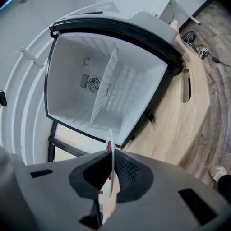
nearer the camera, the point at 56,124 or the plate at 113,167:
plate at 113,167
the plate at 113,167 → the point at 56,124 length (cm):
140
depth to the point at 147,145 (cm):
21
the point at 60,87 depth (from camera) (cm):
29
the point at 79,62 camera depth (cm):
32
true distance the point at 79,62 to the point at 151,144 (cm):
55
